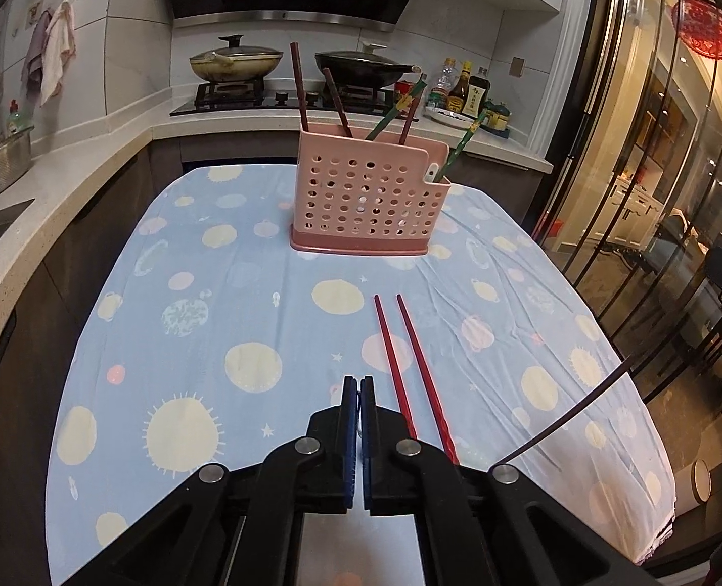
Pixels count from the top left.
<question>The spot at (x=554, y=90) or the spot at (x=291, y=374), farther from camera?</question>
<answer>The spot at (x=554, y=90).</answer>
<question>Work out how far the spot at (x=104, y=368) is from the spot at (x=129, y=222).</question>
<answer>530 mm.</answer>
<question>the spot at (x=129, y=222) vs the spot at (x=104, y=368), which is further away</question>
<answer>The spot at (x=129, y=222).</answer>
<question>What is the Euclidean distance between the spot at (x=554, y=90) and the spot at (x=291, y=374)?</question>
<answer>1279 mm.</answer>
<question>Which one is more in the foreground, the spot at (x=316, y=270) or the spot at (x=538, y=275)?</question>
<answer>The spot at (x=316, y=270).</answer>
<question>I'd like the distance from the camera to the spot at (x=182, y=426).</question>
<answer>192 mm.</answer>
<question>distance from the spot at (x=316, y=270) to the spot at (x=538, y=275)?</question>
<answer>348 mm.</answer>
